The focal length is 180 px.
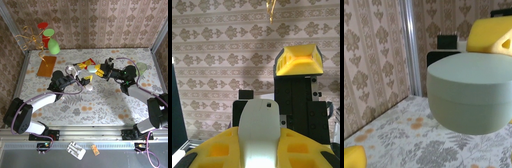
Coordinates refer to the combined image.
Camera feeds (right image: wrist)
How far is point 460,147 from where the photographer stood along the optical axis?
0.48 metres

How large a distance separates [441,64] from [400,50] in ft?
2.41

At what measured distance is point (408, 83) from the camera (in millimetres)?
859

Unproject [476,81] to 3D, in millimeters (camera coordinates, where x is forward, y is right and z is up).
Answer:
(59, 16, 1)

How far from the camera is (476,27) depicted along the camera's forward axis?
10.7 centimetres

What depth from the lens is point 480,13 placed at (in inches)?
24.86

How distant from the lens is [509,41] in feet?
0.31

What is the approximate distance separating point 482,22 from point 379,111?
26.02 inches

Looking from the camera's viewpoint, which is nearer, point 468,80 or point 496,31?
point 468,80

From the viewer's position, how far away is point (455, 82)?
0.06 m

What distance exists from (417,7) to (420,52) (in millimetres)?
191

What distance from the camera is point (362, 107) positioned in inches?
24.98

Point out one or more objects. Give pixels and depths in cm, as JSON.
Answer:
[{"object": "case", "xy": [475, 93], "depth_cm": 5.8}]

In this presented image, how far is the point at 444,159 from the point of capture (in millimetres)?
448

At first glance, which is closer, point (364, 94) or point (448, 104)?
point (448, 104)

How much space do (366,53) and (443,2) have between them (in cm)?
35.3

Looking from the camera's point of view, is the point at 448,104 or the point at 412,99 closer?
the point at 448,104

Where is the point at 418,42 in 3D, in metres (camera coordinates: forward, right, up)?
(0.804, -0.043, 0.188)
